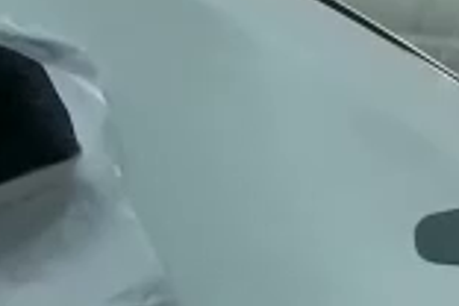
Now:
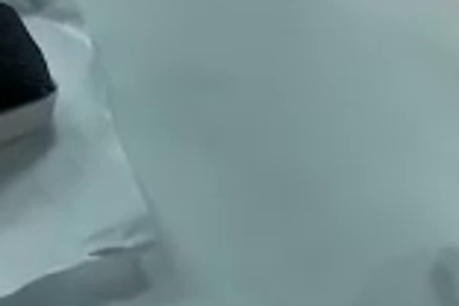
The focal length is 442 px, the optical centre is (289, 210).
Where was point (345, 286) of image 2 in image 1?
out of view
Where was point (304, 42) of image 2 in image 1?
[287, 107]
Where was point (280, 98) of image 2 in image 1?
[267, 163]
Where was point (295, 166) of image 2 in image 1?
[279, 230]
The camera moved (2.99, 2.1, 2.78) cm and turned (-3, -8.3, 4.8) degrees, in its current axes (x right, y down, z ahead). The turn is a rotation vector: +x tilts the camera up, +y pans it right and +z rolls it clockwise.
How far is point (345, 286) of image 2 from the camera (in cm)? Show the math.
Same point in image 1: out of view, so can't triangulate
Depth by eye ≈ 21.3 cm
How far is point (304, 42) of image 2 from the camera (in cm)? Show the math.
Same point in image 1: (287, 107)
Lens distortion: too large to triangulate
Depth by eye ≈ 30.7 cm
